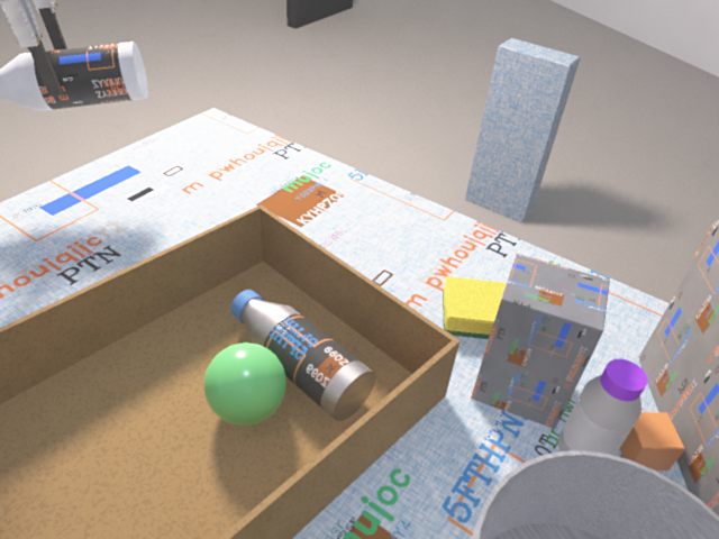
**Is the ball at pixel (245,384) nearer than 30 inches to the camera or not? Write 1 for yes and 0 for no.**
1

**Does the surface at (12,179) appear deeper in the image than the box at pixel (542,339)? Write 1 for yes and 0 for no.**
1

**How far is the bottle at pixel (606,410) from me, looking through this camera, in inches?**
17.1

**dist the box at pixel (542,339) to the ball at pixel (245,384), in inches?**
9.2

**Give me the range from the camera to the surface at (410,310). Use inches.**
19.8

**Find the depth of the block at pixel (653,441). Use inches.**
18.3

